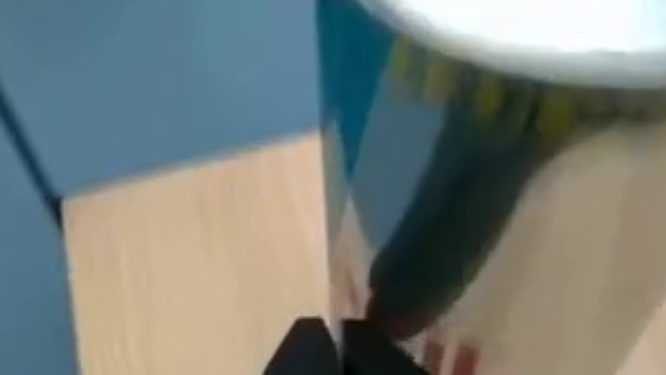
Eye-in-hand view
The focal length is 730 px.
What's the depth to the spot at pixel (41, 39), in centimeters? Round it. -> It's about 35 cm away.
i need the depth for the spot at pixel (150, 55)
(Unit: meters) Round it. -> Roughly 0.34 m from the viewpoint.
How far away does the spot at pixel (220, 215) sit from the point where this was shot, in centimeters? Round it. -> About 22 cm from the camera.
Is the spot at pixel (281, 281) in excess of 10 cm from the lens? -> Yes.
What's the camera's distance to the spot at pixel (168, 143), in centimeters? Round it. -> I'd estimate 30 cm.
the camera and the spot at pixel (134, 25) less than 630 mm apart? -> Yes.
